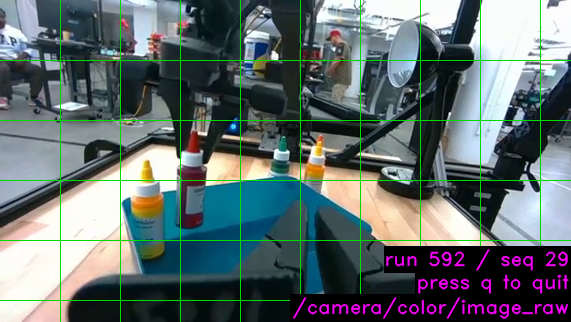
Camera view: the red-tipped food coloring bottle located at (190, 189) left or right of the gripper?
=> left
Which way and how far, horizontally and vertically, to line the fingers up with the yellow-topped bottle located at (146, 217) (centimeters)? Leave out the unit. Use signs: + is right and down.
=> -18.2, 12.4
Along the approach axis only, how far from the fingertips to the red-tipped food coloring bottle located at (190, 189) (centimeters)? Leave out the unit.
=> 22.9
